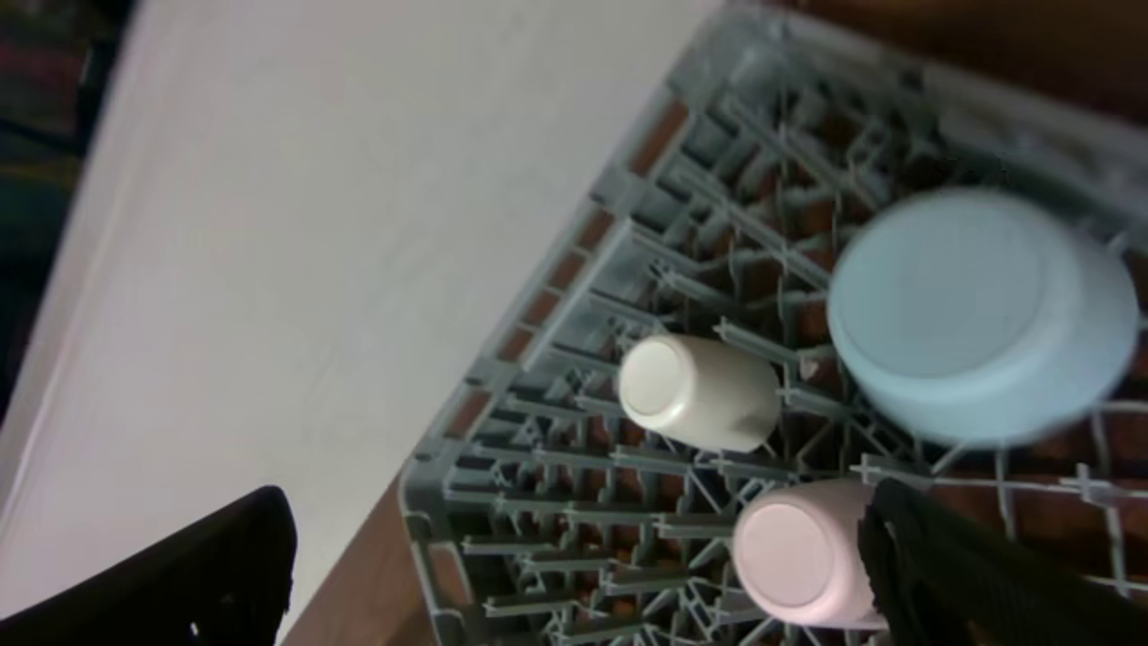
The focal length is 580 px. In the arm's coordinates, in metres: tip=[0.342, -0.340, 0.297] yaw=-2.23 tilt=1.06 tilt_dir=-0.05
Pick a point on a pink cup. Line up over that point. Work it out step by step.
Pink cup: at (799, 564)
Spot straight below the gripper: (995, 543)
Error right in the picture: about -0.054 m
Error up in the picture: about -0.009 m
Picture right, in the arm's axes = (cos(yaw), sin(yaw)) = (cos(-2.23), sin(-2.23)) = (-0.612, -0.790)
Picture up, in the arm's axes = (-sin(yaw), cos(yaw)) = (0.790, -0.612)
Move = error right * picture right + error up * picture up = -0.054 * (-0.612, -0.790) + (-0.009) * (0.790, -0.612) = (0.026, 0.048) m
New position = tip + move = (0.342, -0.340) + (0.026, 0.048) = (0.368, -0.292) m
Distance to move = sqrt(0.026^2 + 0.048^2) = 0.055 m
Lined up to begin with (within 0.02 m)? 0.055 >= 0.02, so no
